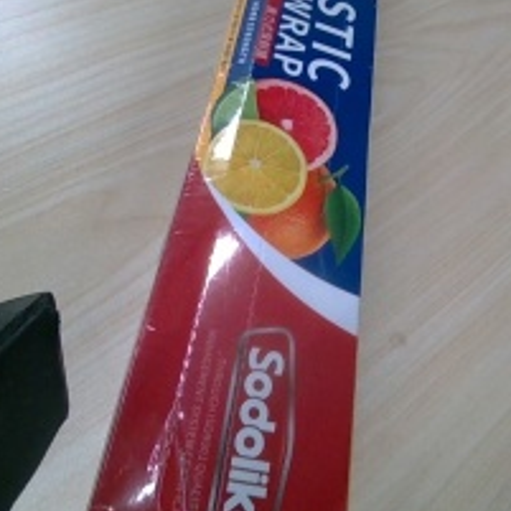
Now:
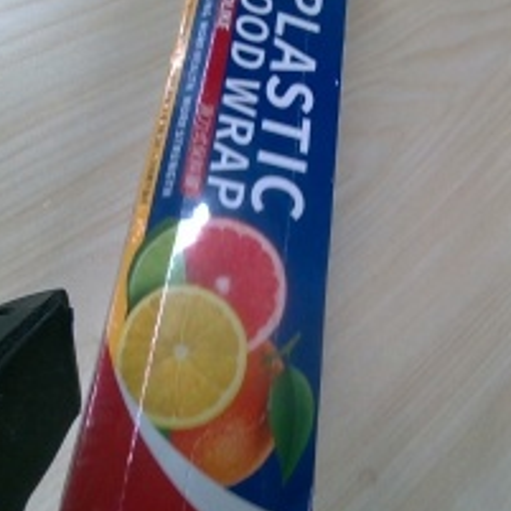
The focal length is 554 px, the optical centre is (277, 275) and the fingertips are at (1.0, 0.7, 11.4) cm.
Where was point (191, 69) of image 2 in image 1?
out of view
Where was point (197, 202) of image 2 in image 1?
[265, 66]
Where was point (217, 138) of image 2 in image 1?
[280, 29]
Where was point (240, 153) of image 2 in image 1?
[298, 41]
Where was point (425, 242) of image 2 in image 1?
[445, 166]
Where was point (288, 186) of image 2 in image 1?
[336, 67]
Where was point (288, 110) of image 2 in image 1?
[336, 18]
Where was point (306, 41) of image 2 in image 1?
out of view
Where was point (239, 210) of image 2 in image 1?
[298, 77]
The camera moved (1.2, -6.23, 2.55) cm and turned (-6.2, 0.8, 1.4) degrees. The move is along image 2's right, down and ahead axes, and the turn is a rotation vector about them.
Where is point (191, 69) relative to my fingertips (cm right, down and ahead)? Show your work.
In image 1: out of view, so can't triangulate
Depth ≈ 15.0 cm
Right of the camera = (x − centre x) × depth ÷ focal length = (191 − 277) × 15.0 ÷ 554 = -2.3 cm
Down from the camera = (y − centre y) × depth ÷ focal length = (69 − 275) × 15.0 ÷ 554 = -5.6 cm
From the fingertips = (right, down, depth) − fingertips = (-2.3, -5.6, 15.0) − (1.0, 0.7, 11.4) = (-3.3, -6.3, 3.6) cm
Is that point where the fingertips would close? no
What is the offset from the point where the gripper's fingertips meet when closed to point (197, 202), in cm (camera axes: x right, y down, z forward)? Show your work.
In image 1: (265, 66)
Lens distortion: small
With the camera's turn undone = (265, 66) rotated by (6.2, -0.8, -1.4) degrees = (250, -5)
Shift in y = -5 − 202 = -207 px
Pixels from centre = -5 − 275 = -280 px
Depth = (focal length × move down − pixels from centre × move ahead) ÷ shift = (554 × (-6.23) − (-280) × 2.55) ÷ (-207) = (-3451.42 − (-714)) ÷ (-207) = -2737.42 ÷ (-207) = 13.2 cm
Right of the camera = (x − centre x) × depth ÷ focal length = (197 − 277) × 13.2 ÷ 554 = -1.9 cm
Down from the camera = (y − centre y) × depth ÷ focal length = (202 − 275) × 13.2 ÷ 554 = -1.7 cm
From the fingertips = (right, down, depth) − fingertips = (-1.9, -1.7, 13.2) − (1.0, 0.7, 11.4) = (-2.9, -2.4, 1.8) cm
Is that point where the fingertips would close? no
